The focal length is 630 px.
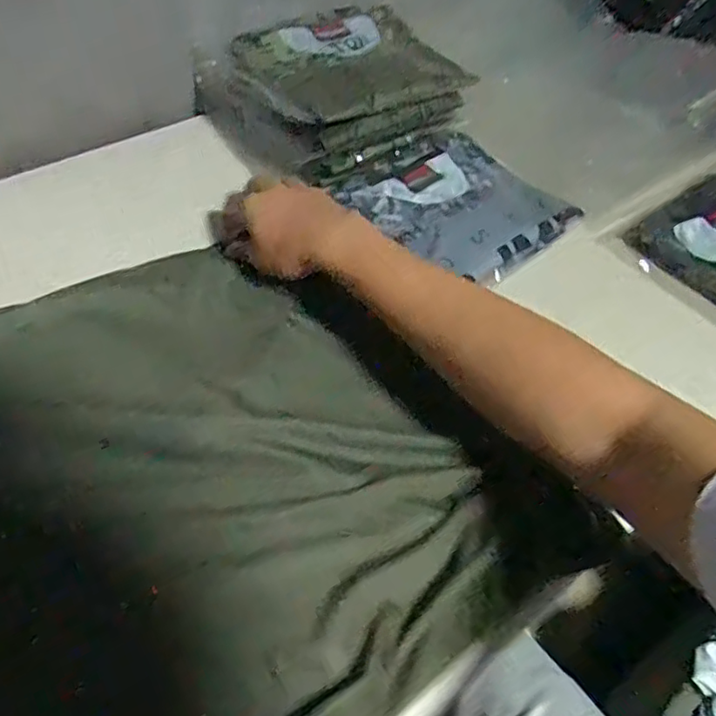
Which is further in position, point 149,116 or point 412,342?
point 149,116

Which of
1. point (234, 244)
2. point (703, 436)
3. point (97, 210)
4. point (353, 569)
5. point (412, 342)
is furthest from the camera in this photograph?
point (97, 210)

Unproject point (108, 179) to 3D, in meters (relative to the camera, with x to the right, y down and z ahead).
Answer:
(-0.261, -0.186, 0.662)

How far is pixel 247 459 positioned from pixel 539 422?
20.1cm

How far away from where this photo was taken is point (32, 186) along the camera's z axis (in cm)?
63.3

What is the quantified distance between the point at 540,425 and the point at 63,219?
1.717 feet

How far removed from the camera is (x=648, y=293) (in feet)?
2.070

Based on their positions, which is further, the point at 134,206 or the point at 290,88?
the point at 134,206

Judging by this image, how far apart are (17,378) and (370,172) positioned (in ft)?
1.211

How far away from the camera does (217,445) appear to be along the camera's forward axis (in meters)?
0.452

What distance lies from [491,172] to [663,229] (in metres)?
0.182

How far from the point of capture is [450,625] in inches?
15.27

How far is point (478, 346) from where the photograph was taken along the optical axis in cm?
40.0

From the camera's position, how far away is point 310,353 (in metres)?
0.511

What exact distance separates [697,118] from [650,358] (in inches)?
9.96

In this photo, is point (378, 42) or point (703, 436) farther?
point (378, 42)

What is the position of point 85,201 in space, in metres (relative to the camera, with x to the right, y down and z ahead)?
(-0.282, -0.162, 0.656)

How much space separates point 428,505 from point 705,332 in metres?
0.352

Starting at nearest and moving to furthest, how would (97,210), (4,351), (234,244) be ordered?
(4,351) → (234,244) → (97,210)

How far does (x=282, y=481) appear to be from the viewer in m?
0.439

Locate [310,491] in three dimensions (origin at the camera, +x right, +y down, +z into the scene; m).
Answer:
(-0.033, 0.092, 0.435)

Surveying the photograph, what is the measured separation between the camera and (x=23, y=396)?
0.491 m

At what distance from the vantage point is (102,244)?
666 millimetres
